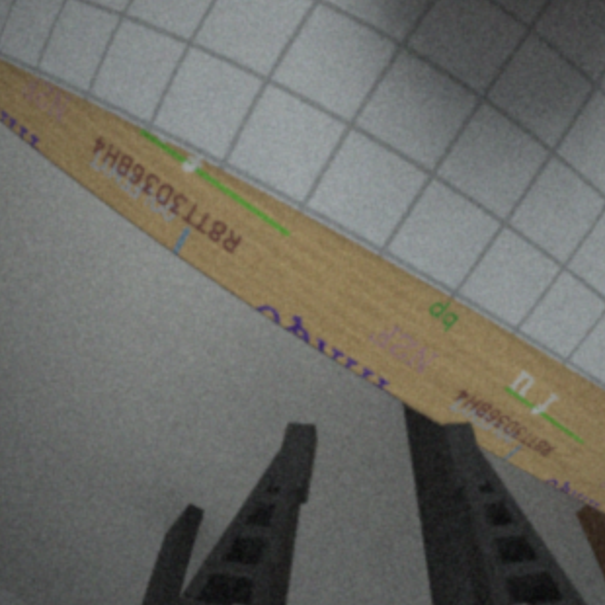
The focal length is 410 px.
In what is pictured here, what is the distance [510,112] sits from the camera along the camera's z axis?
100 millimetres

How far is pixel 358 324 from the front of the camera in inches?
5.32

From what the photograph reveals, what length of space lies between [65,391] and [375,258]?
4.295 feet

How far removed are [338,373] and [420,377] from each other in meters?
0.857

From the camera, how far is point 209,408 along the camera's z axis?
1.083 meters

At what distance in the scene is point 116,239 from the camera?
0.909 meters

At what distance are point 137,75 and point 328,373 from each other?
3.015 ft

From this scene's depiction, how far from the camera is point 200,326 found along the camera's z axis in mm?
977

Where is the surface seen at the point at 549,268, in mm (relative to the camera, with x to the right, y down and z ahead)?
(80, -11, 118)

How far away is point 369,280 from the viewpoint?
0.421 ft

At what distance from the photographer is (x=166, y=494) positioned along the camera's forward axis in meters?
1.284

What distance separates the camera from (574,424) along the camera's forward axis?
0.472 feet

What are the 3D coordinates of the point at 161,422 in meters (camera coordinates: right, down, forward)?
(-0.420, 0.342, 1.132)

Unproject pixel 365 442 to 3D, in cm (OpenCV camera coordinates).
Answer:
(16.4, 37.9, 107.1)

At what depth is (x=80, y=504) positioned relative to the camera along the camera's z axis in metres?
1.419
